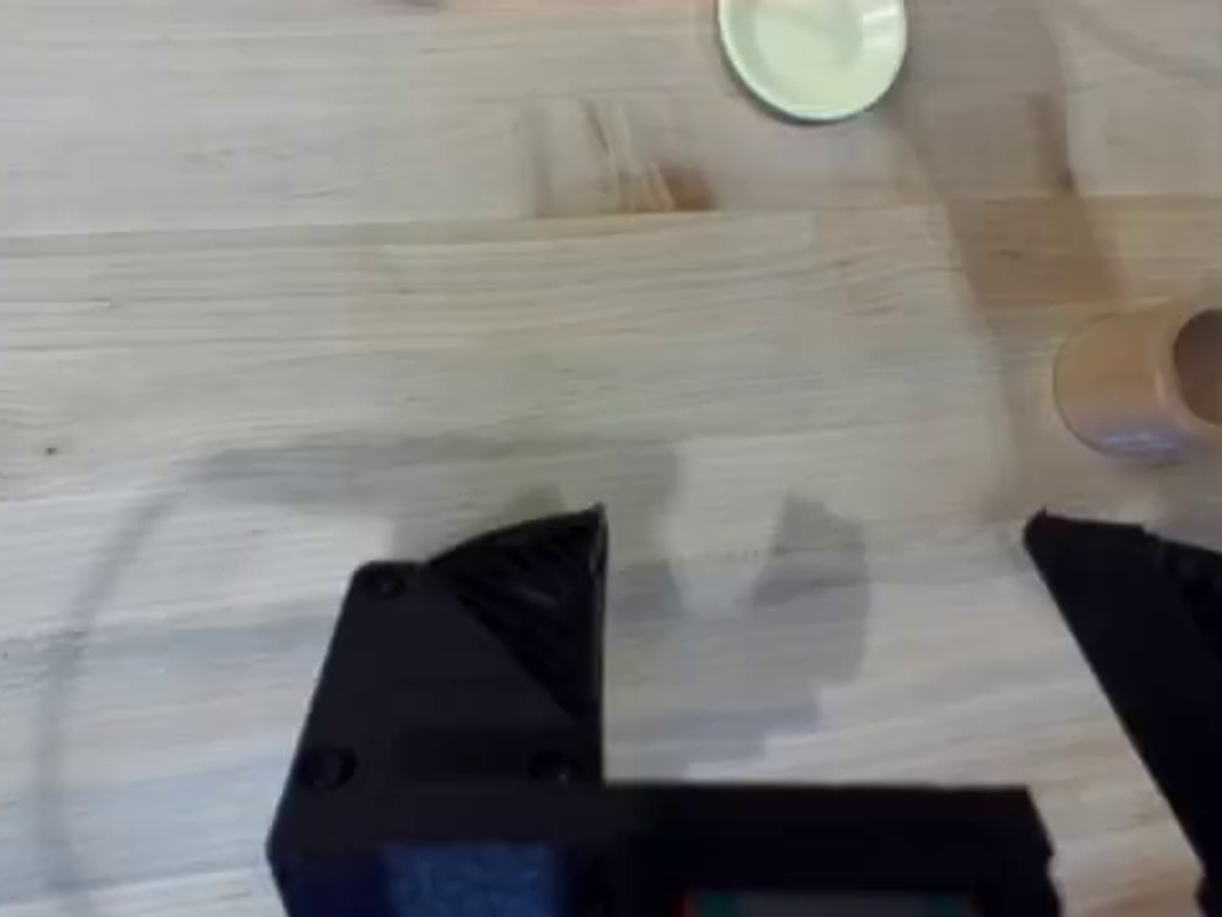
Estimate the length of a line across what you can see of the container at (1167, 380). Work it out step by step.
Physical span ≈ 6.0 cm
Edges: (1150, 303), (1183, 455)
Apparent span = √((1183 - 1150)² + (455 - 303)²) = 156 px
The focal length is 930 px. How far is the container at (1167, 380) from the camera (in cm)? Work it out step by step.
Distance from the camera = focal length · physical span / apparent span = 930 · 6.0 / 156 = 35.8 cm
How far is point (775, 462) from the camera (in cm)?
37.5
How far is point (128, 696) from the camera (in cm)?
32.5
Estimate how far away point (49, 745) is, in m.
0.319
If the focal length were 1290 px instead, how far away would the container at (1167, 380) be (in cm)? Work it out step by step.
Distance from the camera = focal length · physical span / apparent span = 1290 · 6.0 / 156 = 49.6 cm
